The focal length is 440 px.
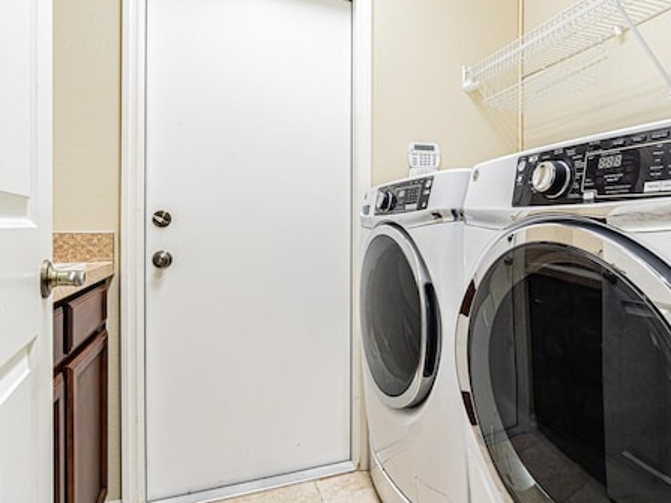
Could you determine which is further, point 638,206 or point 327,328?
point 327,328

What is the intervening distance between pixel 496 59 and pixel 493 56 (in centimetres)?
5

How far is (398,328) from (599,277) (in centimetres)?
74

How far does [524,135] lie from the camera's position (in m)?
2.02

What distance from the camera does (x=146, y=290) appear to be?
1655mm

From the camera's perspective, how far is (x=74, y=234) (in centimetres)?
156

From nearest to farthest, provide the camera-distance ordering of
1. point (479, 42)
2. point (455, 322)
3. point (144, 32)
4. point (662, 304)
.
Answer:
1. point (662, 304)
2. point (455, 322)
3. point (144, 32)
4. point (479, 42)

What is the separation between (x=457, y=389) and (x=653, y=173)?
0.65m

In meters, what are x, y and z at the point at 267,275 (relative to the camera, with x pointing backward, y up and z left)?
(-1.78, -0.09, 0.26)

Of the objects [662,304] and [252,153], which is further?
[252,153]

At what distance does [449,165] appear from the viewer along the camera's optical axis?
6.39ft

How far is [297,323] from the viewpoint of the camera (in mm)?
1813

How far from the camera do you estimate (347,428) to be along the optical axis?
187 centimetres

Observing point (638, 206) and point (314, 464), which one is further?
point (314, 464)

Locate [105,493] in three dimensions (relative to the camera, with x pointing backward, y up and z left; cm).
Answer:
(-155, -79, 74)

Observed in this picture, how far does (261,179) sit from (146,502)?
123 centimetres

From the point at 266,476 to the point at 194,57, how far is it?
5.31ft

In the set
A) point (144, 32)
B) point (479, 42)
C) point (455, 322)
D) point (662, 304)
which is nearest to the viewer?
point (662, 304)

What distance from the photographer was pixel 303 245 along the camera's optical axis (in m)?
1.81

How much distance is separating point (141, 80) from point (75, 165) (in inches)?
14.2

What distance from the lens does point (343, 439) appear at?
1.87 m

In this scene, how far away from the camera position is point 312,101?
182cm

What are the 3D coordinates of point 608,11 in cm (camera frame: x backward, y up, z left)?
(-143, 83, -95)
